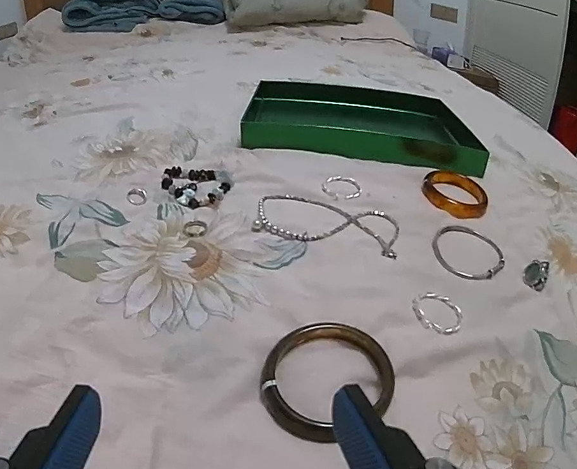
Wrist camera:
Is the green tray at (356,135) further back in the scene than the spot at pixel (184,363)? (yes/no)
Yes
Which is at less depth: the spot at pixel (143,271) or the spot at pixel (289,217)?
spot at pixel (143,271)
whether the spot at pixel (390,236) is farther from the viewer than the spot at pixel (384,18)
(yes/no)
No
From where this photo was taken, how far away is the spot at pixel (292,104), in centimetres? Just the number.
60.1
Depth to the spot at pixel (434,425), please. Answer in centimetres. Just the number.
19.0
